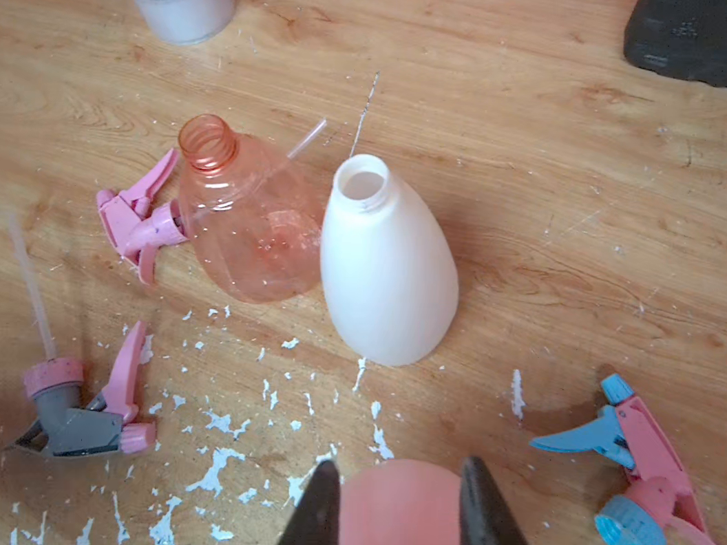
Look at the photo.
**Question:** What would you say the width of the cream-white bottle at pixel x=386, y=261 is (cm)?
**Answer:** The cream-white bottle at pixel x=386, y=261: about 6.8 centimetres.

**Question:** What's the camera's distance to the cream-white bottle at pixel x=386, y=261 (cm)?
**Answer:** I'd say 21.8 centimetres.

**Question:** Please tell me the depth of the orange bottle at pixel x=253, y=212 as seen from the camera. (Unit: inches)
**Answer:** I'd say 10.5 inches.

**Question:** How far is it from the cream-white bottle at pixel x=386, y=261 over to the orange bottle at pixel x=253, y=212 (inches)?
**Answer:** Around 3.7 inches, point to point.

